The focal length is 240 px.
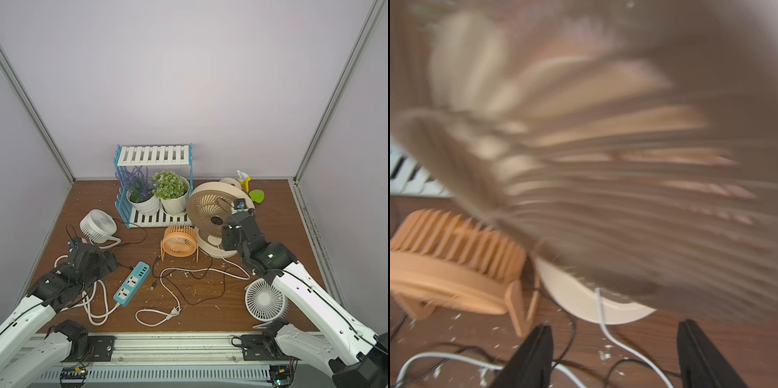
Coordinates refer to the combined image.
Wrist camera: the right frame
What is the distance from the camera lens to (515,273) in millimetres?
267

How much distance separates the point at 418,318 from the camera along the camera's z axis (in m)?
0.327

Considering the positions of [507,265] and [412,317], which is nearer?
[507,265]

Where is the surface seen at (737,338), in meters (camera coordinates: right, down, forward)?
(0.191, 0.169, 0.275)

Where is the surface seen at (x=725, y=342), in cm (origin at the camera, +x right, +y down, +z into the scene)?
(17.5, 17.2, 27.4)

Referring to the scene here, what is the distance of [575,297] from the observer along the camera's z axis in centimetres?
31.2

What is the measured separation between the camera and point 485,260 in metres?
0.248

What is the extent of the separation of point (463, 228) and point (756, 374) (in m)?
0.372

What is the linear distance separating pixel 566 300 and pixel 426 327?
7.58 inches

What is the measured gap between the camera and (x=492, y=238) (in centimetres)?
26.8

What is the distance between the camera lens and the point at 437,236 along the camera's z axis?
256 mm

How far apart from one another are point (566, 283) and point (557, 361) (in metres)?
0.085

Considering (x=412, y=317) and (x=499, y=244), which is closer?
(x=499, y=244)

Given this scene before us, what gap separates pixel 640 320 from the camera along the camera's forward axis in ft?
0.970

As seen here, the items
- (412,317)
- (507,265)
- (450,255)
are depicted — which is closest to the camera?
(450,255)

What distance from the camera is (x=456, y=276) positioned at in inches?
8.61

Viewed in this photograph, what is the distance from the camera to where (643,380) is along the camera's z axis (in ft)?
0.876

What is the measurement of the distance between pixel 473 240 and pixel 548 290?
0.121m

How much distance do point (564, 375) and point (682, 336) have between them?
26.1 cm

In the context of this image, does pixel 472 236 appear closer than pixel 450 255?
No

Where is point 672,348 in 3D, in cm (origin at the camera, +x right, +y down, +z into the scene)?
(10.9, 17.7, 27.7)

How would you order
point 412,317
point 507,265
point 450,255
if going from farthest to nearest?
point 412,317
point 507,265
point 450,255

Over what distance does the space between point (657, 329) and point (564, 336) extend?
118 mm
